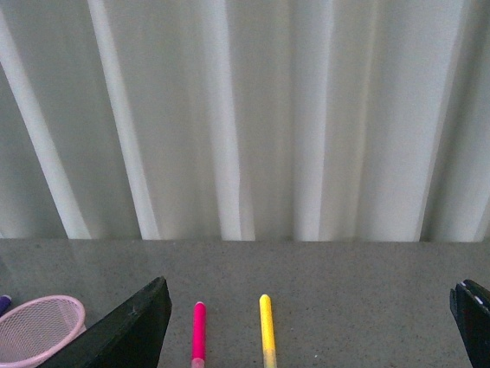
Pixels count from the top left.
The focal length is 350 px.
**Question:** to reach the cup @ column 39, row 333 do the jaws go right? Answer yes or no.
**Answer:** No.

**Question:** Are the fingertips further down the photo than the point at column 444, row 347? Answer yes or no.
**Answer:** No.

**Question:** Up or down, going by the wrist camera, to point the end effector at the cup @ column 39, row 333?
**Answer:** Down.

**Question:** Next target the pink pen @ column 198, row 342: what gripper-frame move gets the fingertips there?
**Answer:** 10.7 centimeters to the left, 28.6 centimeters down, 21.4 centimeters forward.

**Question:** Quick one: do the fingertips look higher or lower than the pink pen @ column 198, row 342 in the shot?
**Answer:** Higher.

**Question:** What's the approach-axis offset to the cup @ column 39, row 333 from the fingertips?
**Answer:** 18.8 centimeters.

